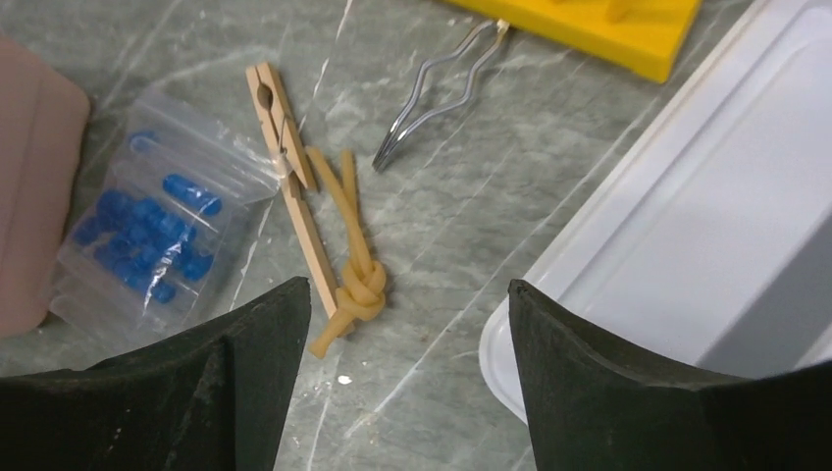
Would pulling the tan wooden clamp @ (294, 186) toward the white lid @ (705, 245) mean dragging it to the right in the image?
yes
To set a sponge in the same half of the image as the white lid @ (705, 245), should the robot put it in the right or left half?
right
